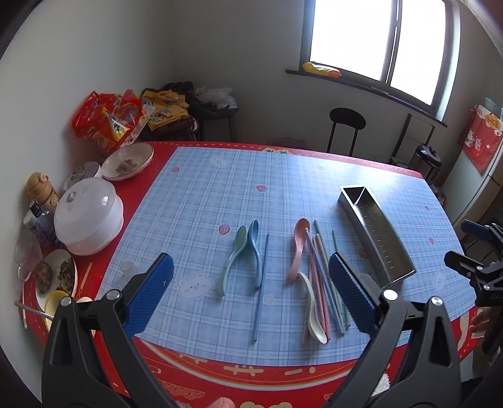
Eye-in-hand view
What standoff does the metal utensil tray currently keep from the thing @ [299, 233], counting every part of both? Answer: ~11.0 centimeters
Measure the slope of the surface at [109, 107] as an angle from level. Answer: ~42°
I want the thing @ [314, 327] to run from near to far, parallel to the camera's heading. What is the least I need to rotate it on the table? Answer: ~12°
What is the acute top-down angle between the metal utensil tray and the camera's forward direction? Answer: ~12°
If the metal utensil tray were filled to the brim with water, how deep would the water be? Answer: ~4.0 centimeters
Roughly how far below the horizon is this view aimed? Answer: ~47°
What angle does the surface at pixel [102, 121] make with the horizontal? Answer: ~54°
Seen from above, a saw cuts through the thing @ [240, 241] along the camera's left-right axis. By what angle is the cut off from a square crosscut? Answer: ~13°
